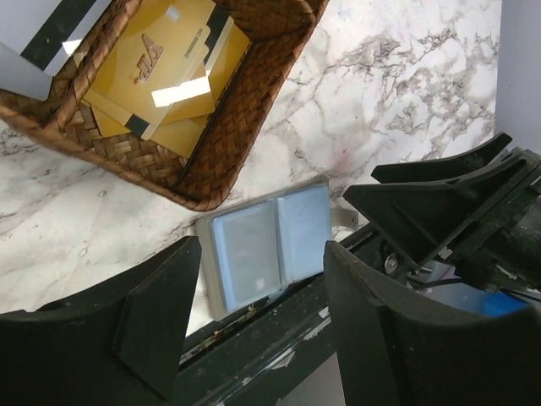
For the fingers to line up with the grey credit card at column 21, row 78, the hand should shift 141 mm to the left.
The fingertips would come level with the grey credit card at column 21, row 78 after a forward move of 100 mm.
